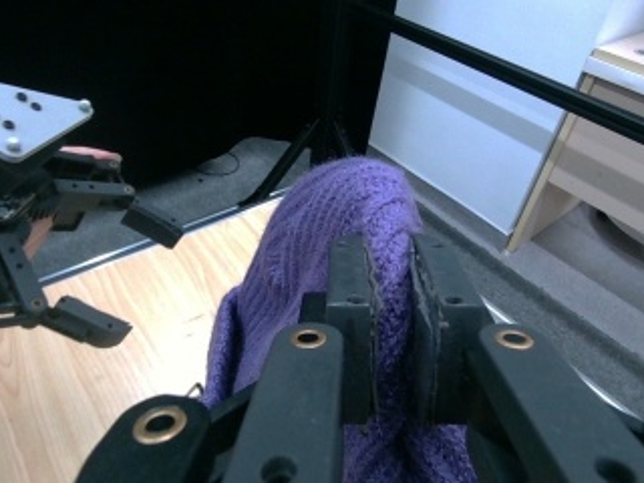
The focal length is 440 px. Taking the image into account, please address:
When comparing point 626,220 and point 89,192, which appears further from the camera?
point 626,220

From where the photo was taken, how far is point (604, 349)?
1.263 meters

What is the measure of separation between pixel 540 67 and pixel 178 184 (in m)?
1.342

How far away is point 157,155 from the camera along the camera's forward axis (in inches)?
63.88

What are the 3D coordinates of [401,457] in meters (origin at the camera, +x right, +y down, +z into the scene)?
(0.017, 0.046, 0.091)

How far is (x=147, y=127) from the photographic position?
153.1cm

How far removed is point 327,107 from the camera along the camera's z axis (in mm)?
1518

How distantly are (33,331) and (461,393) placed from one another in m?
0.575

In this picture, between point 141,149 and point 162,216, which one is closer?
point 162,216

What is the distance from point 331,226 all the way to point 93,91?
1.475 meters

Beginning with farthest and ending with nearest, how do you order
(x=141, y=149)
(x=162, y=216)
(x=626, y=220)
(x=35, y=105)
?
(x=141, y=149) → (x=626, y=220) → (x=162, y=216) → (x=35, y=105)

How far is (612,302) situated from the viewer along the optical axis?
4.618 ft

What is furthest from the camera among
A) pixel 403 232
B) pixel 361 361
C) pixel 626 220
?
pixel 626 220

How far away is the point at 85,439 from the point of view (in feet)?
1.428

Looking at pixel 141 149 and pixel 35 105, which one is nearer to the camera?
pixel 35 105

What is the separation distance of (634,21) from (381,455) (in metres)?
1.552

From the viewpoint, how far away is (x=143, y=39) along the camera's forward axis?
1355 mm

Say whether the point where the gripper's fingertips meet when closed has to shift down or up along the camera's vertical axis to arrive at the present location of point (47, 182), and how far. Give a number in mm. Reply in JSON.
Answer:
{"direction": "up", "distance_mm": 42}

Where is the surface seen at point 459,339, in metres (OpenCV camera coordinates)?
(0.024, 0.017, 0.076)

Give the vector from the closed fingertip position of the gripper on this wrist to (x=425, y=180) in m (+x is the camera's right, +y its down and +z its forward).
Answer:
(0.407, -0.256, 1.642)

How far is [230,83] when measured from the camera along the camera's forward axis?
1.633 m

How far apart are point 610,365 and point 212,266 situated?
1214mm

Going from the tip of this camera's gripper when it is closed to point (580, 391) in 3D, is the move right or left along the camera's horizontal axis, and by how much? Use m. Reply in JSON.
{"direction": "right", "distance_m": 0.018}

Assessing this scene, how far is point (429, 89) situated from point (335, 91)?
0.357m

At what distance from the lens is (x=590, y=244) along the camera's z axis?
1628 millimetres

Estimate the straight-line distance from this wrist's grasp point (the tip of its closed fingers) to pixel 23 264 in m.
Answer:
0.214

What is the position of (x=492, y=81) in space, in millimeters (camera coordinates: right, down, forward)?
(540, -508, 1351)
